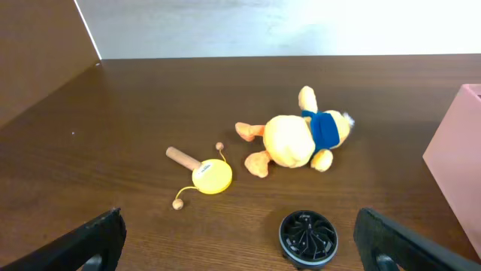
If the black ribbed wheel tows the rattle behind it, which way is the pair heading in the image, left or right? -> right
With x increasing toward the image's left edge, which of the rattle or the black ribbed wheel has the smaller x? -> the black ribbed wheel
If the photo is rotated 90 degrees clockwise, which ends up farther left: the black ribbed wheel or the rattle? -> the black ribbed wheel
